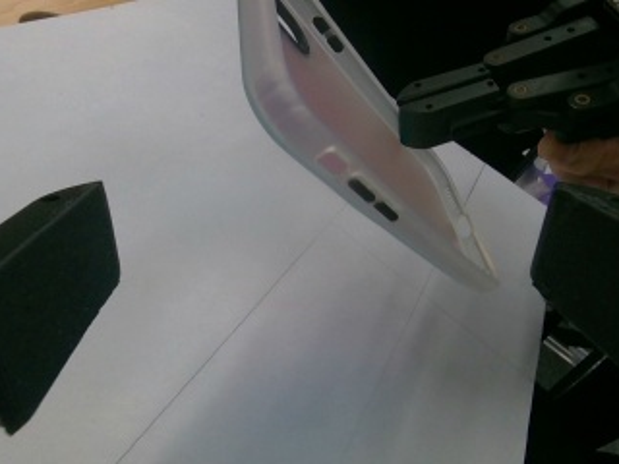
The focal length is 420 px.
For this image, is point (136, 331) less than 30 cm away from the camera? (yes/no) yes
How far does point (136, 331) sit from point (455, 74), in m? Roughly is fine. About 0.21 m apart.
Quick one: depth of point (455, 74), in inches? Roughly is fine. Around 7 in.
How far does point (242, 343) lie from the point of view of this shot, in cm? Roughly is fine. Maybe 25 cm.
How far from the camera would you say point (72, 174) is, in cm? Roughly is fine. Looks like 27 cm.
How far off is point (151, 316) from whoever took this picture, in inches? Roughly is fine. Depth: 9 in.
